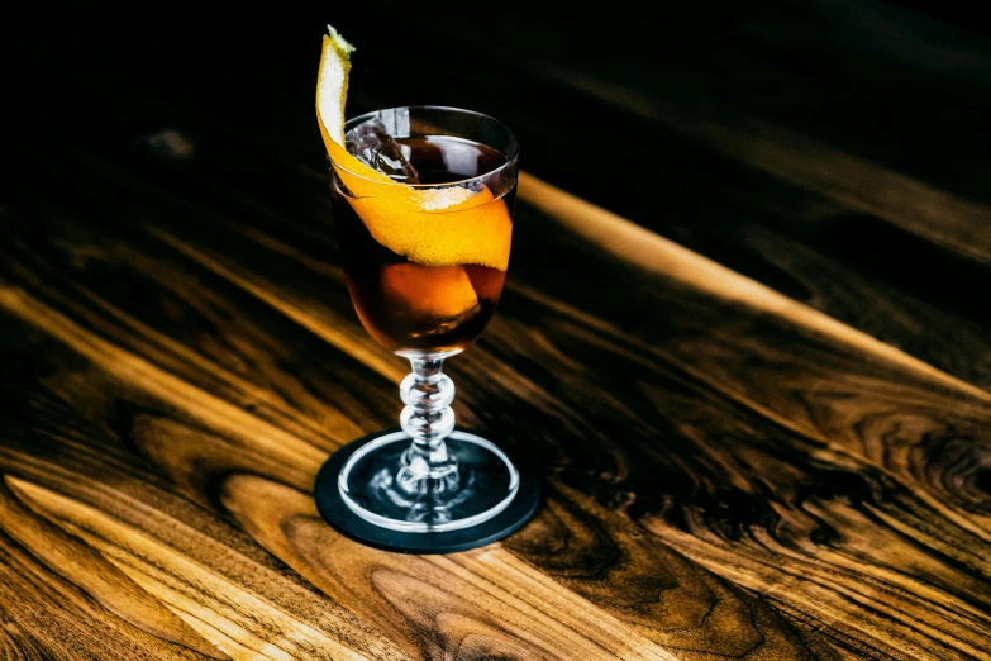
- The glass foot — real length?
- About 2.9 inches.
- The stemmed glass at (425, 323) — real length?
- About 6.8 inches.
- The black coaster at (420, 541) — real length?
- About 3.4 inches.
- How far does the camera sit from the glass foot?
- The camera is 30.5 inches from the glass foot.
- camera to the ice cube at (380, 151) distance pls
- The depth is 28.7 inches.
